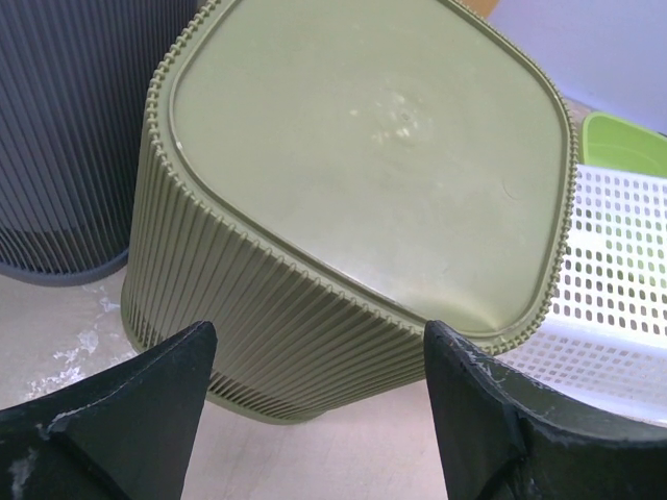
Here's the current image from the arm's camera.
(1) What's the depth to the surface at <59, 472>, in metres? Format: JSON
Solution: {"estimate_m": 0.064}
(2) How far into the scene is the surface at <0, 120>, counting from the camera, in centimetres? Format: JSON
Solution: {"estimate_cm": 22.5}
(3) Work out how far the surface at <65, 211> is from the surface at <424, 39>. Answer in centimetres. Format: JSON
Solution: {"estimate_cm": 25.9}
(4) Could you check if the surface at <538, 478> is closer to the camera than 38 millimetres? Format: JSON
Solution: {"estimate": false}
